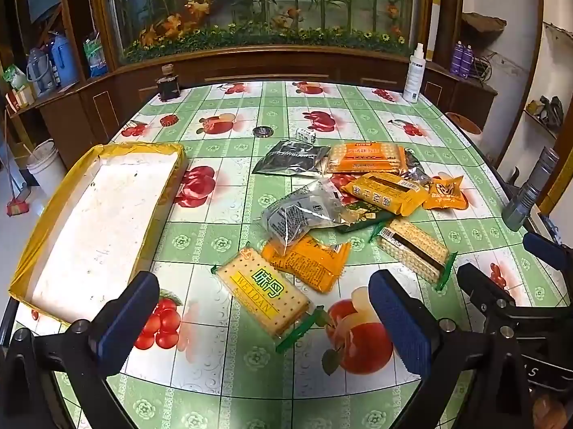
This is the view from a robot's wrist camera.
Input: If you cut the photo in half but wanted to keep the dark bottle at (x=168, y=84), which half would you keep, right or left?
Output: left
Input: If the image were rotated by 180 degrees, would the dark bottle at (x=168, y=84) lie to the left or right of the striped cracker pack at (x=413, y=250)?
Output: right
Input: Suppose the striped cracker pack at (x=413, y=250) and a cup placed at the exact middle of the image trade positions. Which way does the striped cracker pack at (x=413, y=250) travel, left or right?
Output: left
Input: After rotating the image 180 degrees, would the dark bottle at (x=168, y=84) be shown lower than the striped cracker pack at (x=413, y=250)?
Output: yes
